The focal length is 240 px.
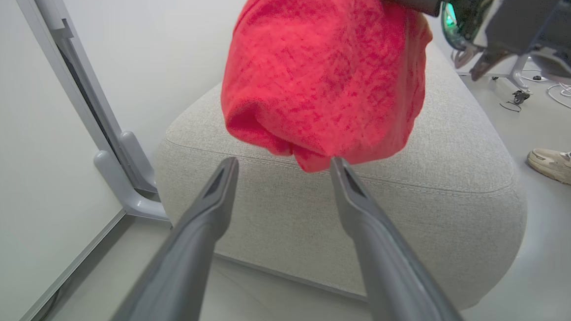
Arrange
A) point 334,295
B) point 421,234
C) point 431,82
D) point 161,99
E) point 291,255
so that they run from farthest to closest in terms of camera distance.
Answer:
point 161,99 → point 334,295 → point 431,82 → point 291,255 → point 421,234

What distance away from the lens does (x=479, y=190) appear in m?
0.261

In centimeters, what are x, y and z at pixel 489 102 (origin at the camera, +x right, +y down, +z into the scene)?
(100.7, -28.3, 113.0)

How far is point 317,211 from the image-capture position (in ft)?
1.026

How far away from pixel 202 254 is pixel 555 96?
186.8 cm

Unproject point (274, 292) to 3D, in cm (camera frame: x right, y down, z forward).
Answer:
(-2.3, 27.9, 52.1)

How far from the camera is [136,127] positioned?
63.7 centimetres

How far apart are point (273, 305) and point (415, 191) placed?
38.6cm

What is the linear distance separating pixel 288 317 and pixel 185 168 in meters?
0.353

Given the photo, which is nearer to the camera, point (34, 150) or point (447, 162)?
point (447, 162)

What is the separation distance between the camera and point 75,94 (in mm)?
472

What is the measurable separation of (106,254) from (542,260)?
104.0 centimetres

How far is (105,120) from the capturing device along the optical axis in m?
0.553

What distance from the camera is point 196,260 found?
6.9cm

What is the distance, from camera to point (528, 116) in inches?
40.66

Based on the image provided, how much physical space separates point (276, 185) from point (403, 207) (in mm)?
156

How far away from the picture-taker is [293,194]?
0.317m

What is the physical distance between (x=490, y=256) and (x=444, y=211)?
0.266ft

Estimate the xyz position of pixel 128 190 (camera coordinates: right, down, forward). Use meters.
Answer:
(-0.405, 0.078, 0.624)

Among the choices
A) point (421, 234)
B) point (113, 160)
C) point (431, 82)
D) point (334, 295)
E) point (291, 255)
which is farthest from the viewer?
point (113, 160)

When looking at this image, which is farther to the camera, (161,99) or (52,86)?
(161,99)

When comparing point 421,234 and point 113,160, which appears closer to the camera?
point 421,234

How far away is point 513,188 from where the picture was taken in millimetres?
265
